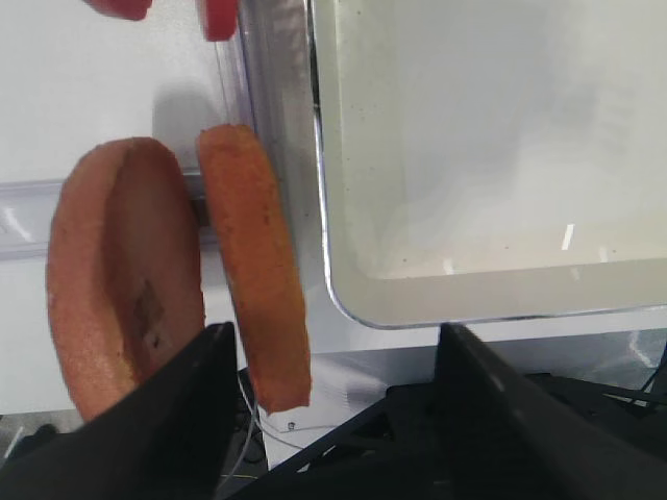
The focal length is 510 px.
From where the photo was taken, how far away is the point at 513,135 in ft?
0.685

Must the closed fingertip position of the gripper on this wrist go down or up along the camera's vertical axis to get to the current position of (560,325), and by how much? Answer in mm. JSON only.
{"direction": "down", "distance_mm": 22}

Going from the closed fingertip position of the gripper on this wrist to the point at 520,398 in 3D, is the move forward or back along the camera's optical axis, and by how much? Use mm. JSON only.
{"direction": "back", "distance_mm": 37}

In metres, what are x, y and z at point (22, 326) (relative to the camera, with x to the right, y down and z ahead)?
(-0.146, 0.047, 0.242)

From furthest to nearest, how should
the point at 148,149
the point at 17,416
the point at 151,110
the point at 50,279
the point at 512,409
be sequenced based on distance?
the point at 17,416 → the point at 151,110 → the point at 148,149 → the point at 50,279 → the point at 512,409

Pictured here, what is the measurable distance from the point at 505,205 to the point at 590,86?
0.186 ft

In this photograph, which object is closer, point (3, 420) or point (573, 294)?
point (573, 294)

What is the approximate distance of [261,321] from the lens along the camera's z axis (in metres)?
0.127

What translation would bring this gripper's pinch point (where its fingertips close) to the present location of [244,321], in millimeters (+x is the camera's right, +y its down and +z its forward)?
(-24, -4, 7)

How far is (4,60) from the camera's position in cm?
18.6

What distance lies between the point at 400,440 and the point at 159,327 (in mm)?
341

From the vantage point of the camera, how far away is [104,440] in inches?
2.80

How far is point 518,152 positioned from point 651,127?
0.054 meters

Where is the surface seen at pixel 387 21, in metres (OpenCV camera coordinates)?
(0.019, -0.074, 0.186)

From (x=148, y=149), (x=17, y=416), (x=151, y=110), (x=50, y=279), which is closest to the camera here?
(x=50, y=279)

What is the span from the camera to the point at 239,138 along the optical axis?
0.149 metres

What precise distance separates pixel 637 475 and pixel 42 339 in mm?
256

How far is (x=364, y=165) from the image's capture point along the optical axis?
212 millimetres

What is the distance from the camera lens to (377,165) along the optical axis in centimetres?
21.2

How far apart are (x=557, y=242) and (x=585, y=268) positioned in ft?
0.067

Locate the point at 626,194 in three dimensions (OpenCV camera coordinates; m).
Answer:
(0.127, -0.014, 0.224)

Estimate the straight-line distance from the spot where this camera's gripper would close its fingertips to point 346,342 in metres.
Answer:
0.142

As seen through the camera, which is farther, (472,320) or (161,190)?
(472,320)

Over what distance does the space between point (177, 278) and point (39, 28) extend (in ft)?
0.332

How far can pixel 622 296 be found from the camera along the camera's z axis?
0.228 meters

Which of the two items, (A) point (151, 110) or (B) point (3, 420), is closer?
(A) point (151, 110)

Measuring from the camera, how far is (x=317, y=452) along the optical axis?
42.2 centimetres
